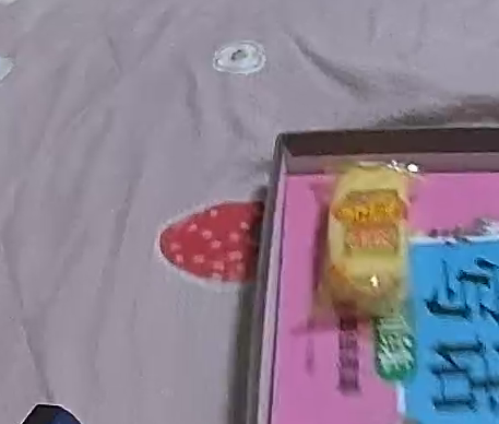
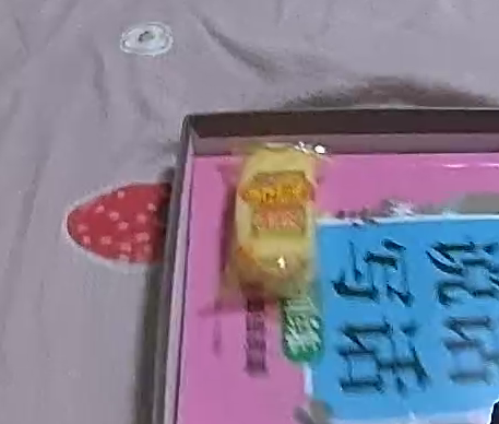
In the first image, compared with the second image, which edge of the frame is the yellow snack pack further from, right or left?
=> left
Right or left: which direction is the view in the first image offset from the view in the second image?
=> left
